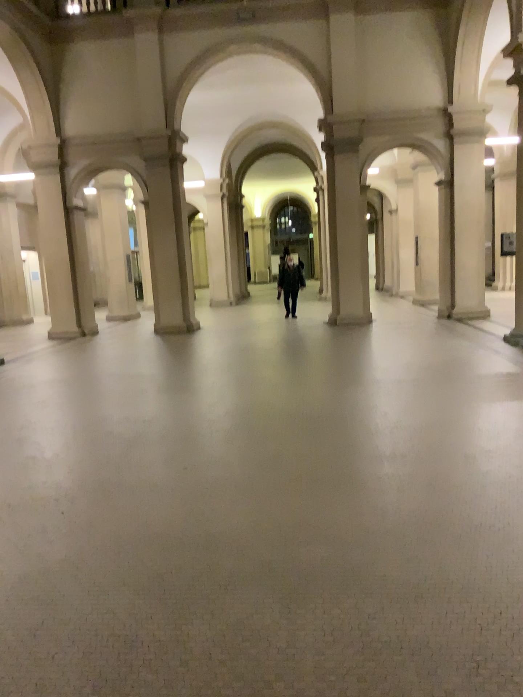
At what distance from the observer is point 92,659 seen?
7.84 feet

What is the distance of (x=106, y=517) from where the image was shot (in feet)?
12.3

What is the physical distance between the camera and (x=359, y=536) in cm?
331

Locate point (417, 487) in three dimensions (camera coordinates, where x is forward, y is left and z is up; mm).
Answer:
(3943, -1064, -997)

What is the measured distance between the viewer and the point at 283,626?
2.55 metres

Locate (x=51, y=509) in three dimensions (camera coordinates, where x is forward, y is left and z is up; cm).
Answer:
(394, 142, -115)

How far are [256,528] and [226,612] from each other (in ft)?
2.70

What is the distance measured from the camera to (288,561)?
3.09 m

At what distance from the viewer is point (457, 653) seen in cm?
231

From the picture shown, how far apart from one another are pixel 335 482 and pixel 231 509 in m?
0.81

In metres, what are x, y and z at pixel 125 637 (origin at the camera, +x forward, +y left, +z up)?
(2.53, 0.59, -1.29)

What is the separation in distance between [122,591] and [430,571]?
155 centimetres

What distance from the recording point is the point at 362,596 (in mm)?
2746

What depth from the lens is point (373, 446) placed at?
4785mm

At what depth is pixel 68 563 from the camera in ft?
10.5
